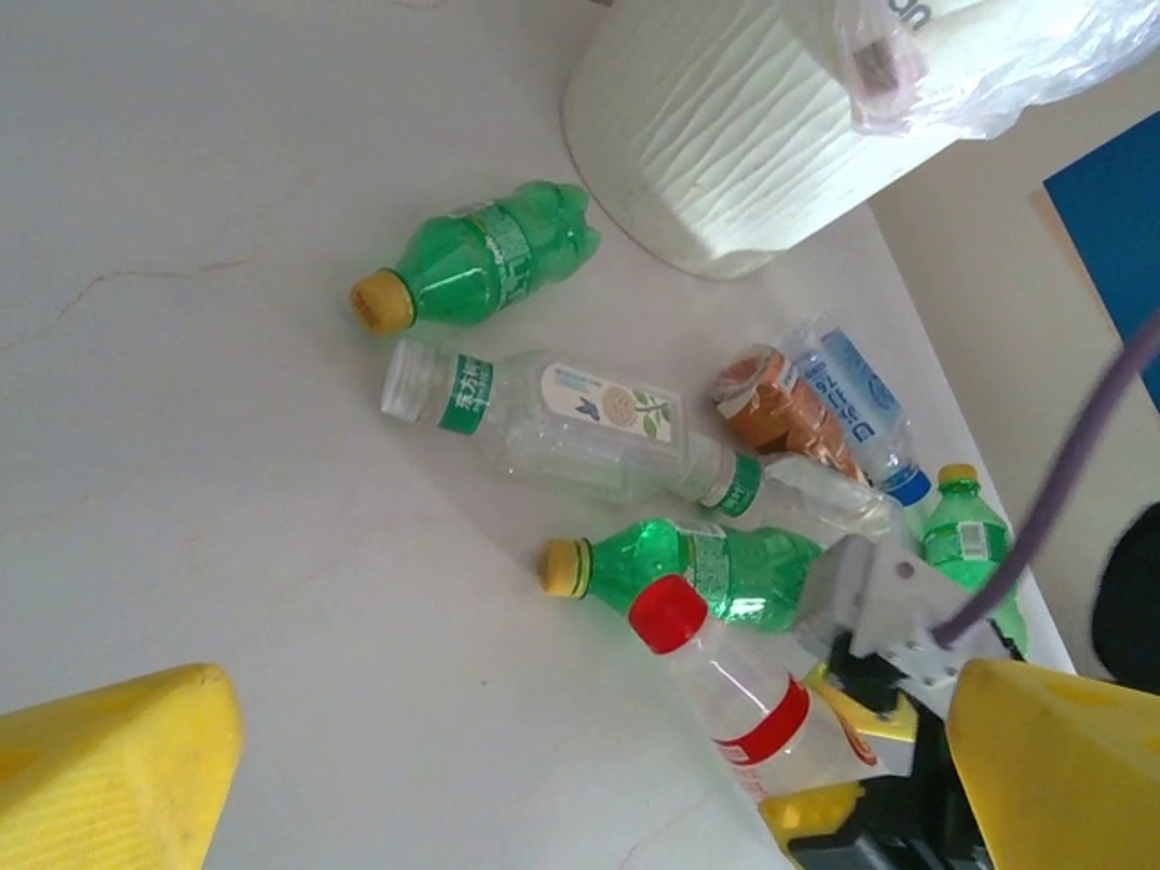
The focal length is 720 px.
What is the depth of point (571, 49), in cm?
57.7
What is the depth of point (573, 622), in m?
0.39
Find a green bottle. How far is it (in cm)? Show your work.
Location: (473, 261)
Edge pixels: (456, 213), (492, 312)
Apparent span = sqrt((492 - 456)^2 + (312 - 213)^2) = 105 px
Actual span: about 5.4 cm
Distance = focal length * actual span / apparent span = 720 * 5.4 / 105 = 37.0 cm
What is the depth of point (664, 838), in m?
0.37
